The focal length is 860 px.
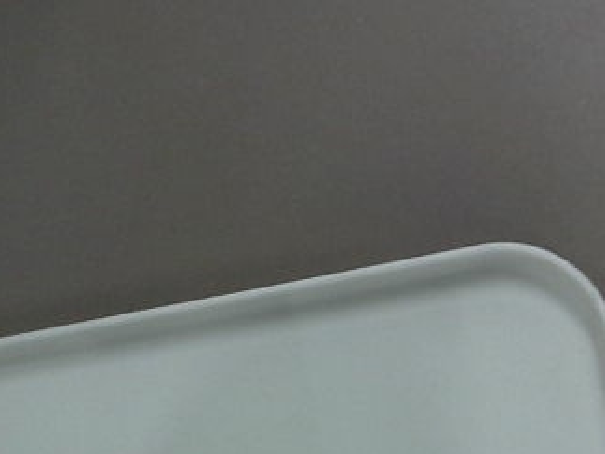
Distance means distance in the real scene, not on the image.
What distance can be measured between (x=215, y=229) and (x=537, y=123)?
11.5 cm

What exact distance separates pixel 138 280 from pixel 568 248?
0.478 feet

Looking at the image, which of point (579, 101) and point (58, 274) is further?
point (58, 274)

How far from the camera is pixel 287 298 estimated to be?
0.28 m

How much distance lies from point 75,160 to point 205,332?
3.14 inches

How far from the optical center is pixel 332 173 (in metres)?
0.29

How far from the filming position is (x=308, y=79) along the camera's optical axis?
11.86 inches

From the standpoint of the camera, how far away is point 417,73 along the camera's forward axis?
29.2cm

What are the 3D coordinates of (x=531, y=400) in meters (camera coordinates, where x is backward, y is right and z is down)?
(-0.263, 0.071, 0.054)

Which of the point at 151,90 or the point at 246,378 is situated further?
the point at 151,90

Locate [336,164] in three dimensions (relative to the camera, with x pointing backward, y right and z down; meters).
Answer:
(-0.294, 0.011, -0.021)

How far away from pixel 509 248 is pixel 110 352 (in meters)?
0.14

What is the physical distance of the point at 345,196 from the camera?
11.47 inches

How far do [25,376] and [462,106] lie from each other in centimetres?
17.5

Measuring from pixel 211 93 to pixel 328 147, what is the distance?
0.05 meters

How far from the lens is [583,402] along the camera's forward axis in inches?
10.21

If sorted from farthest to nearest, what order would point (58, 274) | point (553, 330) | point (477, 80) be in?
point (58, 274) → point (477, 80) → point (553, 330)

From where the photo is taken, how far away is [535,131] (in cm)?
27.8

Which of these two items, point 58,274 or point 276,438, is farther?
point 58,274

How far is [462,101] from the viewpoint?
0.29 meters

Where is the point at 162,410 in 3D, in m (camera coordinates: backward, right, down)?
(-0.294, -0.045, 0.061)

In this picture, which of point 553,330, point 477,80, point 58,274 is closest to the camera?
point 553,330

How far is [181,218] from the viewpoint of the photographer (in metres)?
0.30
